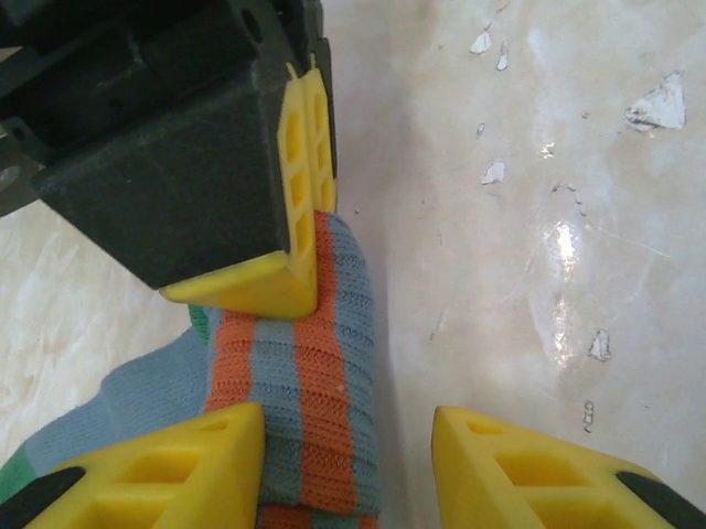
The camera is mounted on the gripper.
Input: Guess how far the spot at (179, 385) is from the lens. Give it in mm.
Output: About 157 millimeters.
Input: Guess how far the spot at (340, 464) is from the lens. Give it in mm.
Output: About 96 millimeters.
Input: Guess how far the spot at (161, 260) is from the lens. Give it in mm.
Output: About 96 millimeters.
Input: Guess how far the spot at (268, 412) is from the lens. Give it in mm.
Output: About 97 millimeters.
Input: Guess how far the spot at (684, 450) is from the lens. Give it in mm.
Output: About 91 millimeters.
